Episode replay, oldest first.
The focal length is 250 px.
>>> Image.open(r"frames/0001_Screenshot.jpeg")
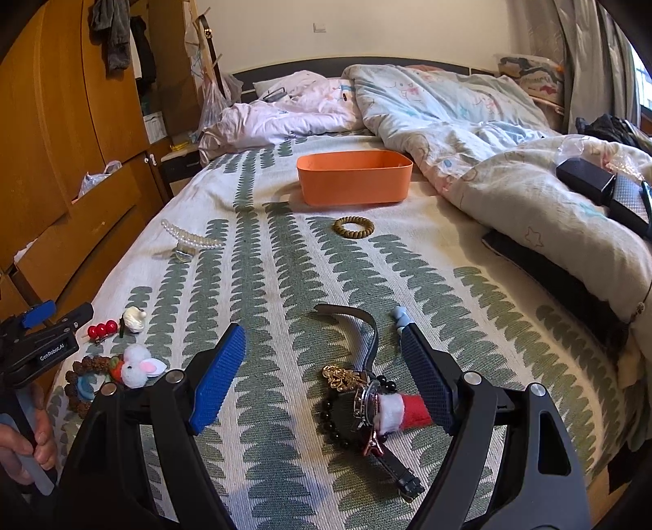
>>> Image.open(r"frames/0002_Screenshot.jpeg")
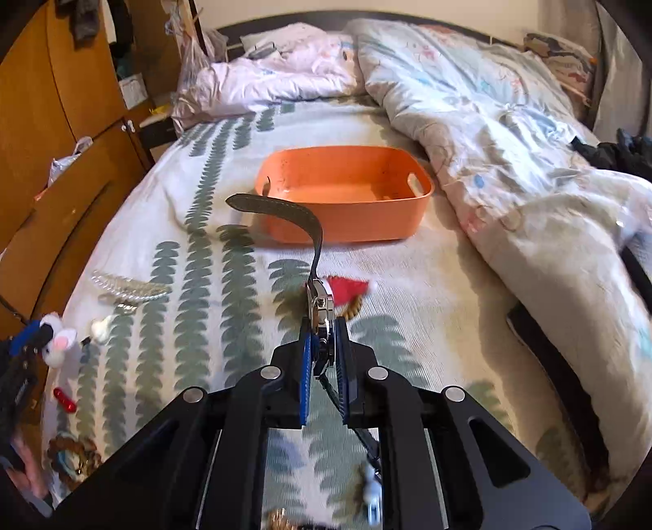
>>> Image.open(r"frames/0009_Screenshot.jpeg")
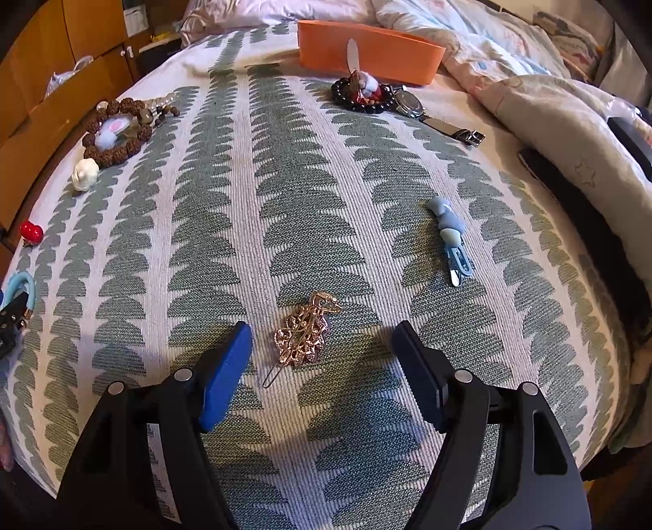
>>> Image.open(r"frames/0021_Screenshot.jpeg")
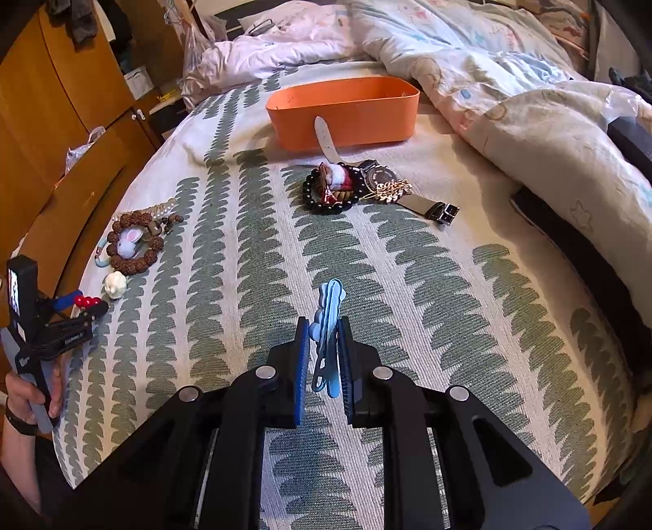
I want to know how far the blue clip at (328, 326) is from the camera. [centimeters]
~11.9 cm
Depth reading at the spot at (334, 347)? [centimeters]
~11.5 cm
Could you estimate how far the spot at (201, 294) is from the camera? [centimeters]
~21.9 cm
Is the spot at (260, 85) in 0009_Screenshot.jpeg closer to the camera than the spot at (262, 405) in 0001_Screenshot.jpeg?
no
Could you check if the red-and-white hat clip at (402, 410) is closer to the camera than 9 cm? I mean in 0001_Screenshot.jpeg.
no
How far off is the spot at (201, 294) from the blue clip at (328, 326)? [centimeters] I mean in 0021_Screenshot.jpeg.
~15.4 cm
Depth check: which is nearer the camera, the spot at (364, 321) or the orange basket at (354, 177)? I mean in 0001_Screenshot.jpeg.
the spot at (364, 321)
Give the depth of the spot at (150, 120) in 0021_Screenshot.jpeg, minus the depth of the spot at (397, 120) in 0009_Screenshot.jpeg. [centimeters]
98.3 cm
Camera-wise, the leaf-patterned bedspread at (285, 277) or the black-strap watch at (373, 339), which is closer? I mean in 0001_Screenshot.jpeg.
the black-strap watch
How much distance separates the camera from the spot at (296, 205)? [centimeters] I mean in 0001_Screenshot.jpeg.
~43.6 cm
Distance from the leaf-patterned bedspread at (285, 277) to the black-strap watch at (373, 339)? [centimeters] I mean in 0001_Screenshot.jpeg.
~13.3 cm
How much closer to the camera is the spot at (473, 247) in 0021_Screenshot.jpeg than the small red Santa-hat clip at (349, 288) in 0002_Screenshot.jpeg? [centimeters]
4.4 cm
